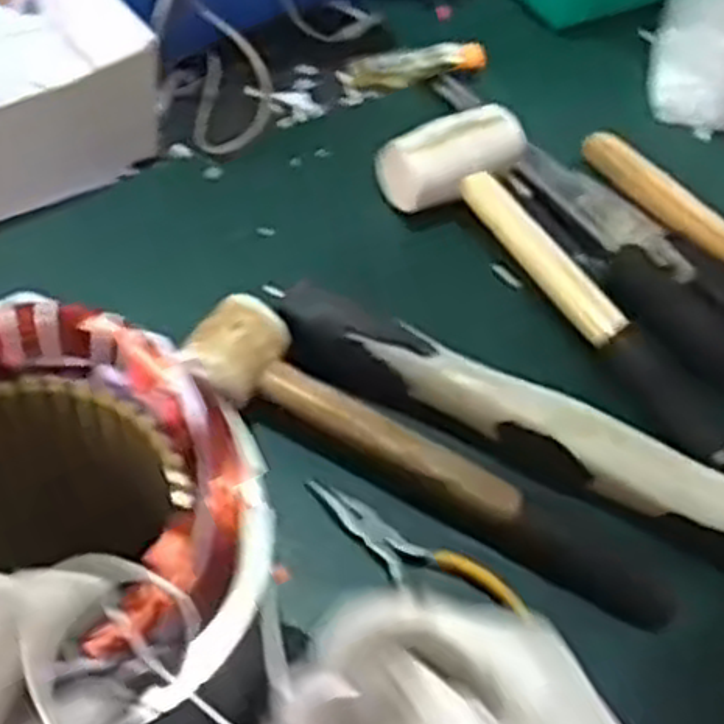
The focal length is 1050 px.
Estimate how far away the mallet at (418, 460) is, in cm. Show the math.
Edges: (202, 320), (662, 628)
True size ≈ 27.5 cm
Apparent size = sqrt((662 - 202)^2 + (628 - 320)^2) = 554 px
Distance = focal length * true size / apparent size = 1050 * 27.5 / 554 = 52.1 cm
